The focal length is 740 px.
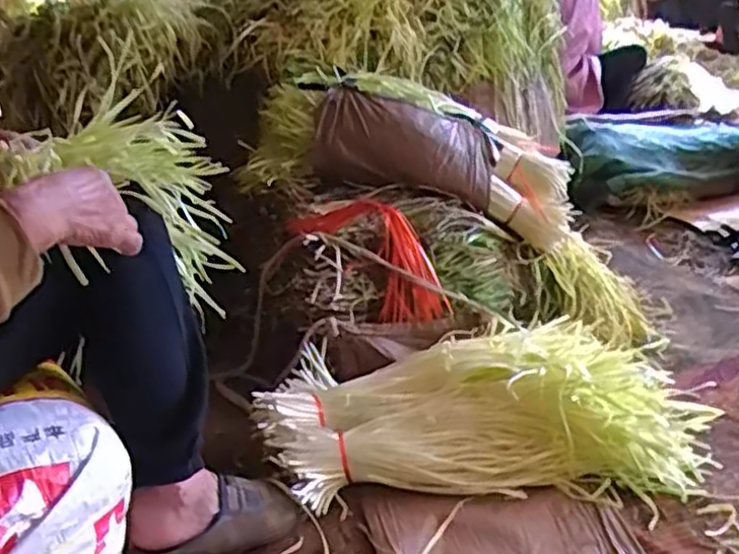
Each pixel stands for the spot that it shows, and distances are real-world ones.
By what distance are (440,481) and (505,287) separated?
42.4 cm

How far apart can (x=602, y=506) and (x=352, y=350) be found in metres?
0.467

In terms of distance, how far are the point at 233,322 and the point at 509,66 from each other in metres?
0.951

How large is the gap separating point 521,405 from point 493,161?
537 mm

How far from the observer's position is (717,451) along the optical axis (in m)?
1.085

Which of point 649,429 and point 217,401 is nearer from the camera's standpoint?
point 649,429

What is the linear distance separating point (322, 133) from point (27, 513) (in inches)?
33.91

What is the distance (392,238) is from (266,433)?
406 mm

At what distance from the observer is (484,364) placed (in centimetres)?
110.7

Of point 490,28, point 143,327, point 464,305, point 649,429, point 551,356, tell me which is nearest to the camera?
point 143,327

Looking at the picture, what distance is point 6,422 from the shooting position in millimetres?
768

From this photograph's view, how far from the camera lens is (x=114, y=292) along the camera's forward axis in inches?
33.55

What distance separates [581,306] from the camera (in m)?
1.365

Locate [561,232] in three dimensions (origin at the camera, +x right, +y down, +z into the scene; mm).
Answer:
(361, -83, 1387)

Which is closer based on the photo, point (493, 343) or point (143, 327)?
point (143, 327)

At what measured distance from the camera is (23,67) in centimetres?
150.9

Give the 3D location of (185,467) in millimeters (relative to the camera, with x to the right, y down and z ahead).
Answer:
(-225, 232, 896)

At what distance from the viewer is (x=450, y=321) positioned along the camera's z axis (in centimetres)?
127.4

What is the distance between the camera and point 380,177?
1.369 meters

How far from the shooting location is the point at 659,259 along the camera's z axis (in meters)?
1.848

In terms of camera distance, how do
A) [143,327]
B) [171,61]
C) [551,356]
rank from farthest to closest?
[171,61], [551,356], [143,327]

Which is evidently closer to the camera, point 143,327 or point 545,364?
point 143,327

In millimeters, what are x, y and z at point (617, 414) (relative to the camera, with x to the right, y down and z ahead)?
(337, 187, 1006)
